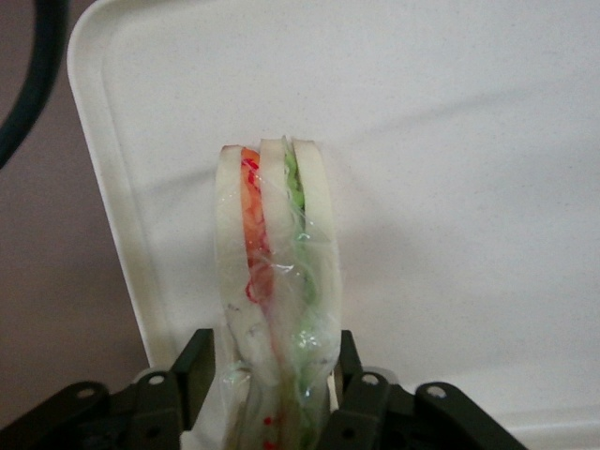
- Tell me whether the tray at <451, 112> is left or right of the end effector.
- right
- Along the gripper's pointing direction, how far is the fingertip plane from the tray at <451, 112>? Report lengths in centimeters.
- 2.5 cm
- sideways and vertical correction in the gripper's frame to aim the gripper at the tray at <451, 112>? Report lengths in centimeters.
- 8.3 cm right, 10.5 cm up
